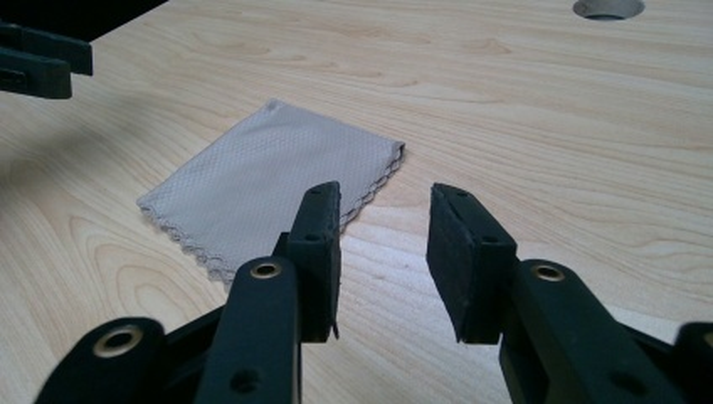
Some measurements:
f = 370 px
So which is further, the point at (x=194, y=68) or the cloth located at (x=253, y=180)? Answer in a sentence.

When the point at (x=194, y=68) and the cloth located at (x=253, y=180) are compared by camera distance, the farther is the point at (x=194, y=68).

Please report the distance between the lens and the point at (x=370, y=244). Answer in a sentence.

The camera depth at the point at (x=370, y=244) is 18.8 cm.

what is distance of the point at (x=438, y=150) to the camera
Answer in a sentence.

The camera depth at the point at (x=438, y=150) is 22.3 cm.

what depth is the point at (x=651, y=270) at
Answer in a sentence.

The camera's distance to the point at (x=651, y=270) comes out to 15.3 cm.

